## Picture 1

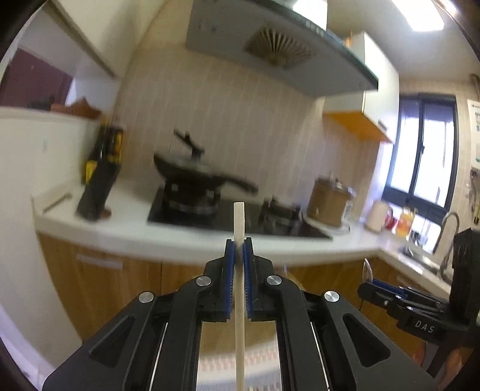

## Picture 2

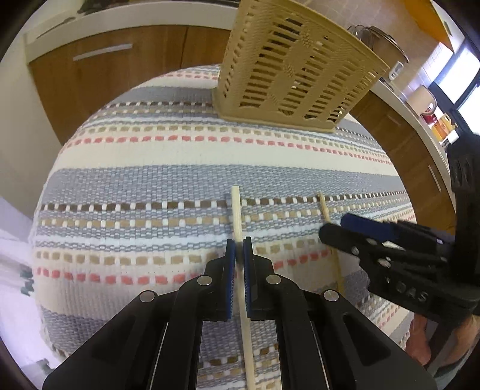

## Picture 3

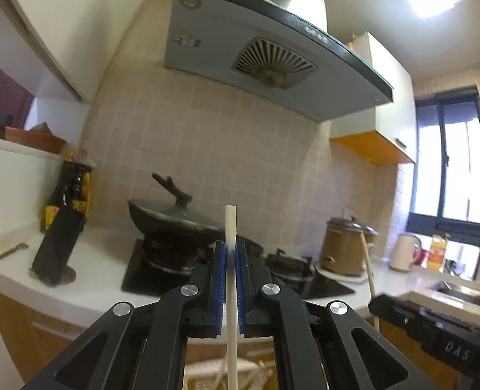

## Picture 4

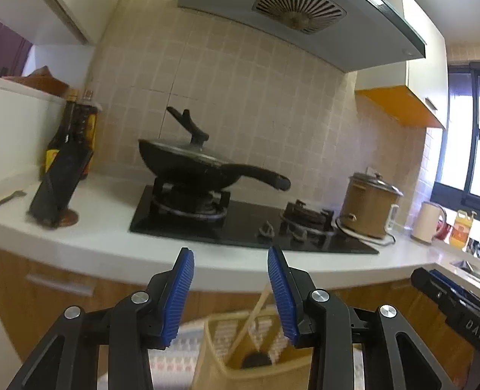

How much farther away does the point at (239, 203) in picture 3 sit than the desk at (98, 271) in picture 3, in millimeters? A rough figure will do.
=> About 589 millimetres further away.
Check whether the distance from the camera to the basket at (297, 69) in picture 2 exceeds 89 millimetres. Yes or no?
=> yes
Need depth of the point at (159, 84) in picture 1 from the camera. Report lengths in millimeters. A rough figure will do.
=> About 749 millimetres from the camera.
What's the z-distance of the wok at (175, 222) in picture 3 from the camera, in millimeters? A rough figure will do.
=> The depth is 505 millimetres.
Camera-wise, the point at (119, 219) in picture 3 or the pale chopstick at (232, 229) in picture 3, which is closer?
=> The pale chopstick at (232, 229) in picture 3.
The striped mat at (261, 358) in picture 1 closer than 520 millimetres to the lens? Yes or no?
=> yes
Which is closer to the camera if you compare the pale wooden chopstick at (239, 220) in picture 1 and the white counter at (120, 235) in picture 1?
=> That's the pale wooden chopstick.
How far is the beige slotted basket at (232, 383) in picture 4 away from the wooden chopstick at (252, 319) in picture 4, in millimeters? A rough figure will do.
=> About 79 millimetres.
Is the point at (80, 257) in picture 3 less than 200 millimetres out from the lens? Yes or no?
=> no
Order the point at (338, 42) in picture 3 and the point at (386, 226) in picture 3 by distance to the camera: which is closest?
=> The point at (338, 42) in picture 3.
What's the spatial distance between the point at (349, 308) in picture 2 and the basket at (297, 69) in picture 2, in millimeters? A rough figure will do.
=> I get 187 millimetres.
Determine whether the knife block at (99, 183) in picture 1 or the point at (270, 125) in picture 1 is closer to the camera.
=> It looks like the knife block at (99, 183) in picture 1 is nearer.
